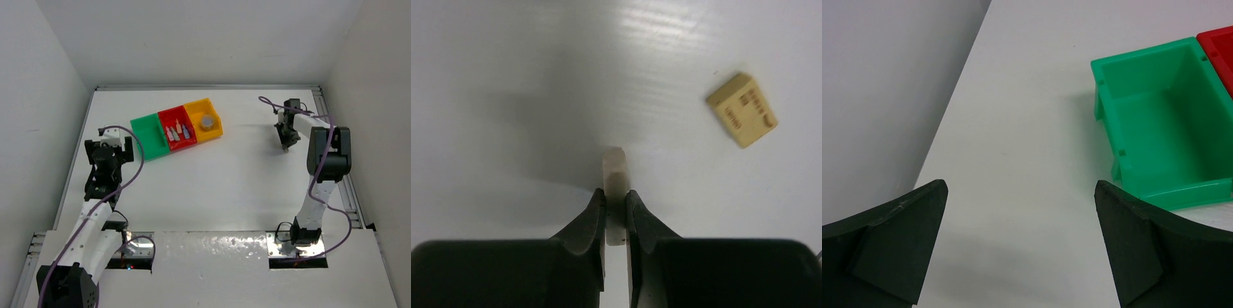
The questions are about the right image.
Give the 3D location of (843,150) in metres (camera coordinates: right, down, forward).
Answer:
(-0.271, -0.010, 0.363)

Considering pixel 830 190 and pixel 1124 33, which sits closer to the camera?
pixel 830 190

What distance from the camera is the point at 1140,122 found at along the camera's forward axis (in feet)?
1.085

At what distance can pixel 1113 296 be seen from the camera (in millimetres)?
259

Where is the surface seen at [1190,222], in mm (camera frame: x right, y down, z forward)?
(55, 22, 84)

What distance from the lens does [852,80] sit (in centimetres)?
35.8

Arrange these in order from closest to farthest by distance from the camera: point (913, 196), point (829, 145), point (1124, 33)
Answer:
1. point (913, 196)
2. point (829, 145)
3. point (1124, 33)

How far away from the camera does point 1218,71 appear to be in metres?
0.255

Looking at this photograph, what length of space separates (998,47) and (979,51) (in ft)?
0.126

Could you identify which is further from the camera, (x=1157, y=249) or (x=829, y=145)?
(x=829, y=145)

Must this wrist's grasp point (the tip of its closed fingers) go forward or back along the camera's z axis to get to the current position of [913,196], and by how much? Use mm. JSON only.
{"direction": "back", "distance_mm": 36}

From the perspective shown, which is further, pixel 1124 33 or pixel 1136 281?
pixel 1124 33

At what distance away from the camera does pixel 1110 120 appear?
25.9cm

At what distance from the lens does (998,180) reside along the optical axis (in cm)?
34.7

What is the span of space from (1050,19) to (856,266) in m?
0.491

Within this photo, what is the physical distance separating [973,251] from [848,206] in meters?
0.222

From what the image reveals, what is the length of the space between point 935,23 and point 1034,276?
0.495 meters

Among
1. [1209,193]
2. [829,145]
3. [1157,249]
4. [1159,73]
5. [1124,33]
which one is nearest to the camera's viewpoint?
[1157,249]

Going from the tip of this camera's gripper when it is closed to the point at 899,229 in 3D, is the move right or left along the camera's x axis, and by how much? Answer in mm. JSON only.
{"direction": "left", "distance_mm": 44}

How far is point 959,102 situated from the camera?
42.5 centimetres

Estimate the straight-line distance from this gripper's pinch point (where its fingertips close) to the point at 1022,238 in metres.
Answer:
0.177

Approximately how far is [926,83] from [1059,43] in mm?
268

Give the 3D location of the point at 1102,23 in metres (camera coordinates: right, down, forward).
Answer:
(0.125, -0.229, 0.427)

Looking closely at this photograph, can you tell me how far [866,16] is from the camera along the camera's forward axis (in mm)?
365

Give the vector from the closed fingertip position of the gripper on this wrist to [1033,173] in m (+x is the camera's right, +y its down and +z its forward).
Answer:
(0.012, 0.005, 0.189)

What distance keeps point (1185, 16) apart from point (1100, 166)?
0.953 feet

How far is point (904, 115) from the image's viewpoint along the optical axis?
0.455m
